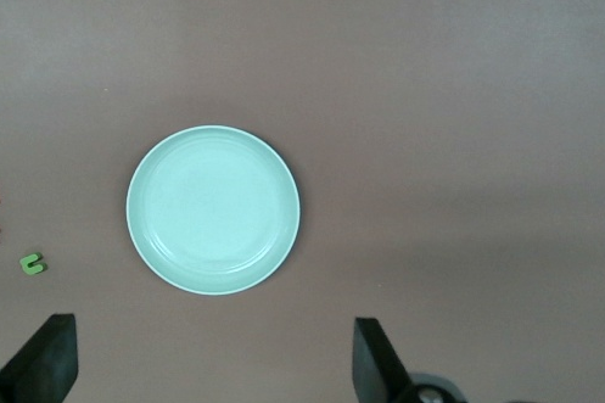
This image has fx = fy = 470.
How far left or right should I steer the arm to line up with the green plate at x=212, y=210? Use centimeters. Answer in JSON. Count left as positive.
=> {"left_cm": 3.0}
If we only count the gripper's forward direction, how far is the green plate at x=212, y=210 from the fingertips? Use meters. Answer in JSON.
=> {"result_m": 0.391}
